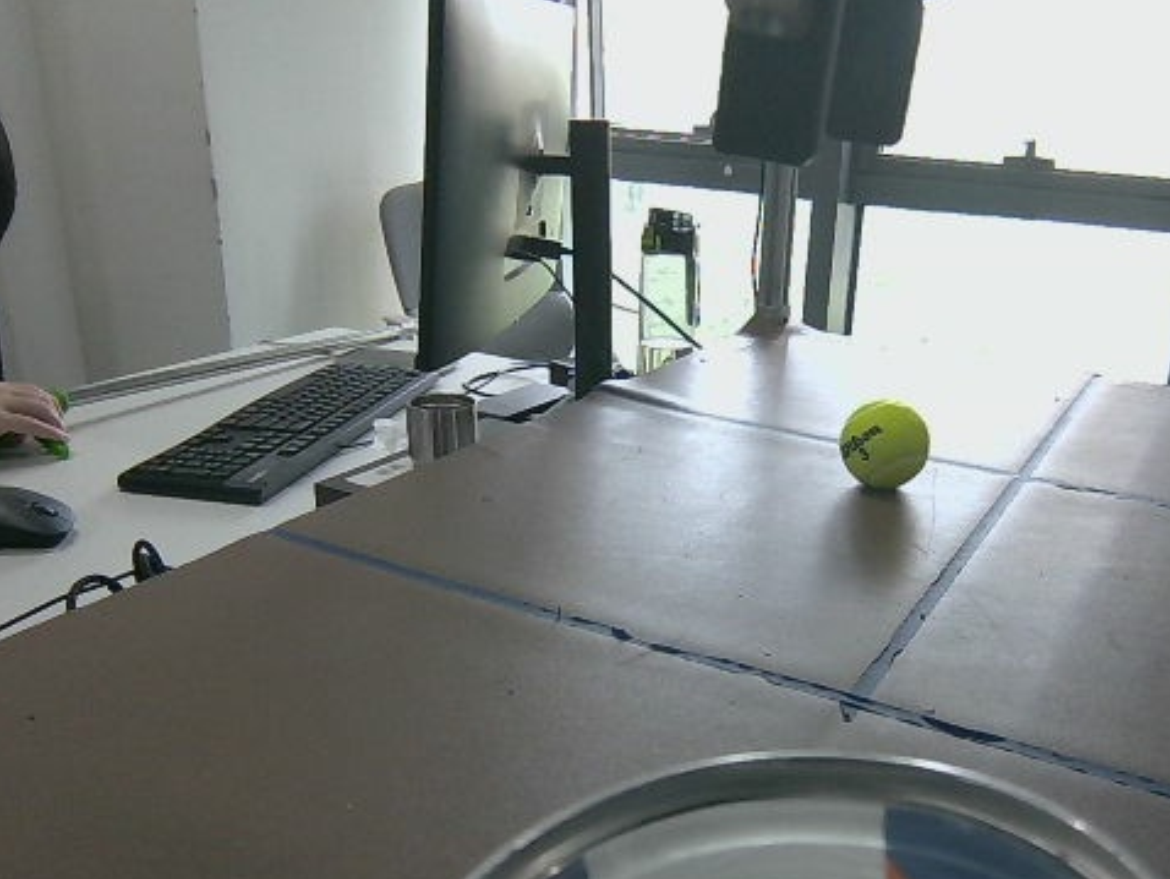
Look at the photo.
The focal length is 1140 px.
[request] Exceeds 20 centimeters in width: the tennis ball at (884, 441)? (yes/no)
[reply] No
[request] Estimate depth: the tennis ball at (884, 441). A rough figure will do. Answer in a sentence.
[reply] The depth of the tennis ball at (884, 441) is 33 inches.
